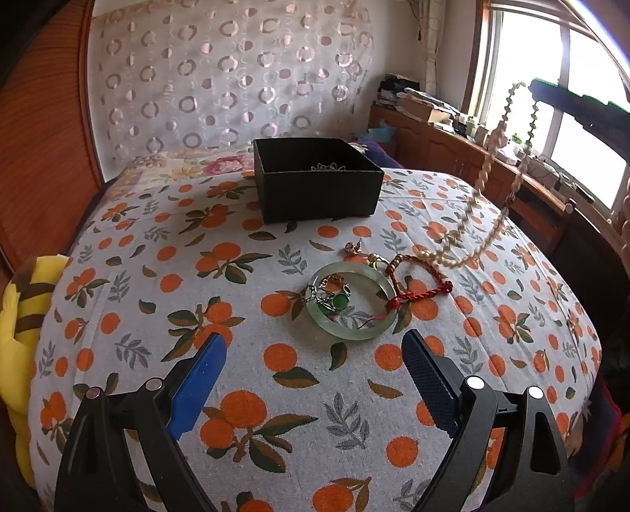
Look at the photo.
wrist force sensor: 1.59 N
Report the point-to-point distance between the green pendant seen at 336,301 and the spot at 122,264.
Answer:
210 millimetres
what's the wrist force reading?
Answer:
1.59 N
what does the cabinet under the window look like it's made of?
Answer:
It looks like it's made of wood.
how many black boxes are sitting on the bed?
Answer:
There is one black box on the bed.
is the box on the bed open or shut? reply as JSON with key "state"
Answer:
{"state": "open"}
